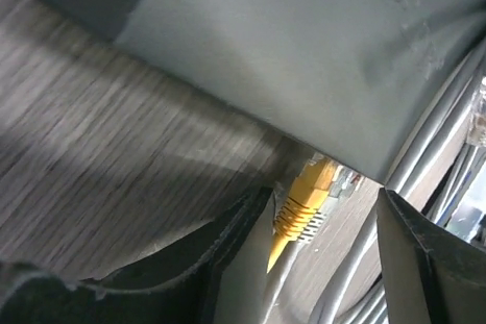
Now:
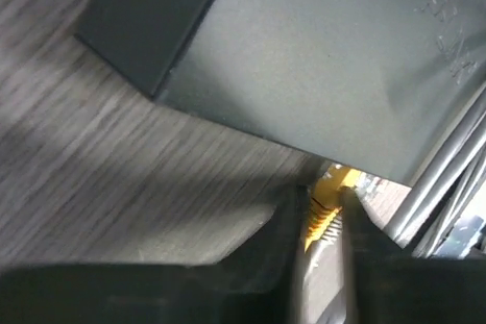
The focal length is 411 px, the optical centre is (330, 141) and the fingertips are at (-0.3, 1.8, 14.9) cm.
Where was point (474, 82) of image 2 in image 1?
[444, 70]
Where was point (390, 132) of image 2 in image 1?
[365, 111]
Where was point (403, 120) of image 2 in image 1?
[378, 93]
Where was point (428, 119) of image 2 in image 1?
[402, 100]
